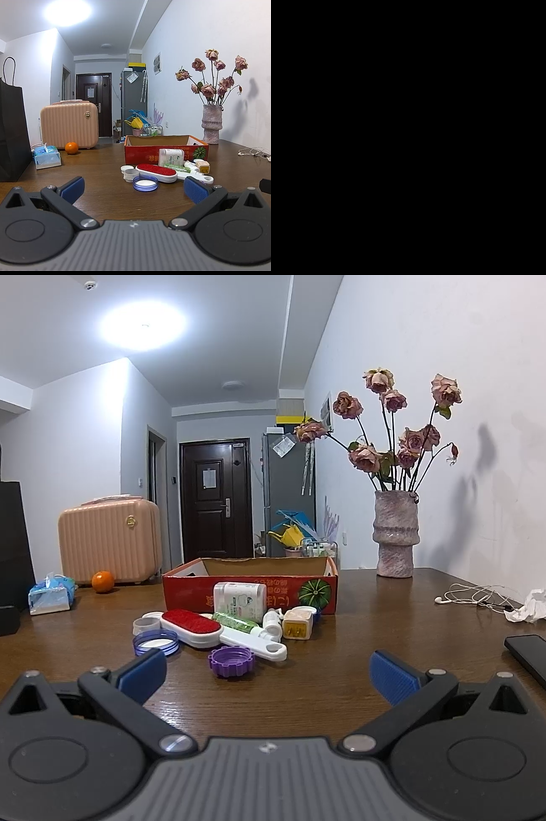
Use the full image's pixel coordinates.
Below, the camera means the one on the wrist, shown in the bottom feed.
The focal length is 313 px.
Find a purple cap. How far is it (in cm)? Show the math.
Position in the image: (232, 661)
Endpoints: (208, 662), (254, 662)
Apparent size = 254 - 208 = 46 px
True size: about 5.4 cm
Distance from the camera = focal length * true size / apparent size = 313 * 5.4 / 46 = 36.7 cm
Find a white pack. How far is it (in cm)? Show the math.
Position in the image: (239, 601)
Endpoints: (213, 601), (266, 604)
Apparent size = sqrt((266 - 213)^2 + (604 - 601)^2) = 53 px
True size: about 8.8 cm
Distance from the camera = focal length * true size / apparent size = 313 * 8.8 / 53 = 52.0 cm
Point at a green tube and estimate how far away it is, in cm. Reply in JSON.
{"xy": [233, 622], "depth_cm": 45.6}
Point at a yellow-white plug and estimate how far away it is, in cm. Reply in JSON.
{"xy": [297, 625], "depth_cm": 44.8}
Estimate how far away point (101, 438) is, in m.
2.67
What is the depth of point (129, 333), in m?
2.08
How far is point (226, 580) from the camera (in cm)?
55.3
